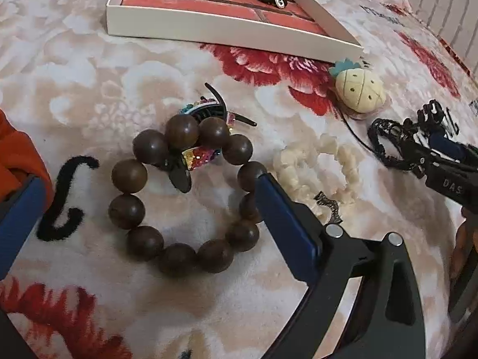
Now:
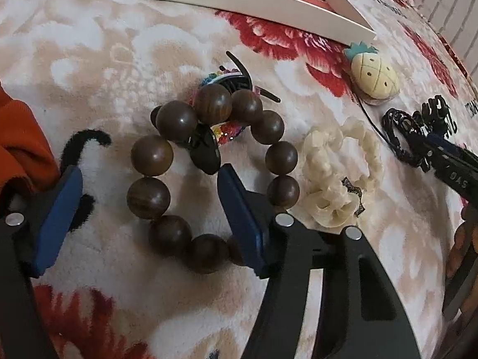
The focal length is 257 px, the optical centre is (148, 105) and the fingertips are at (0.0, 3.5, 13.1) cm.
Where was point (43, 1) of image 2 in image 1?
[43, 43]
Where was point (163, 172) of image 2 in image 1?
[139, 190]
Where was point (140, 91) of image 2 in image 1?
[126, 122]
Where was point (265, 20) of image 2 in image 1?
[249, 49]
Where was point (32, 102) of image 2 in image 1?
[32, 132]
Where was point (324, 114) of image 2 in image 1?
[304, 133]
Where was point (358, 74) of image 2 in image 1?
[342, 91]
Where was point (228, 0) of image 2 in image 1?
[212, 34]
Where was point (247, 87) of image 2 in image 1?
[221, 114]
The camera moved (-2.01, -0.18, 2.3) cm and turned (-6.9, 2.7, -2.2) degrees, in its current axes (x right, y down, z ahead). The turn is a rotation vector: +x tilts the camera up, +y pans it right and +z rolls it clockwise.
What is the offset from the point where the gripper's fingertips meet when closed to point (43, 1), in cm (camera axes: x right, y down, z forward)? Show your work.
In image 1: (43, 43)
Lens distortion: too large to triangulate
Depth ≈ 21.2 cm
Right of the camera ≈ -9.9 cm
Down from the camera ≈ -9.8 cm
Offset = (right, down, depth) − fingertips = (-9.9, -9.8, 21.2) − (0.0, 3.5, 13.1) = (-9.9, -13.3, 8.1) cm
Between the fingers? no
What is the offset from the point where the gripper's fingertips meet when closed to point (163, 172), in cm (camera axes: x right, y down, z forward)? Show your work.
In image 1: (139, 190)
Lens distortion: small
Corrected for the turn = (139, 190) rotated by (6.9, -2.7, 2.2) degrees = (125, 156)
Disparity in x = 125 − 163 = -38 px
Pixels from centre = 125 − 148 = -23 px
Depth = (focal length × move right − pixels from centre × move ahead) / disparity = (257 × (-2.01) − (-23) × 2.3) / (-38) = (-516.57 − (-52.9)) / (-38) = -463.67 / (-38) = 12.2 cm
Right of the camera = (x − centre x) × depth / focal length = (163 − 148) × 12.2 / 257 = 0.7 cm
Down from the camera = (y − centre y) × depth / focal length = (172 − 105) × 12.2 / 257 = 3.2 cm
Offset = (right, down, depth) − fingertips = (0.7, 3.2, 12.2) − (0.0, 3.5, 13.1) = (0.7, -0.3, -0.9) cm
Between the fingers? yes
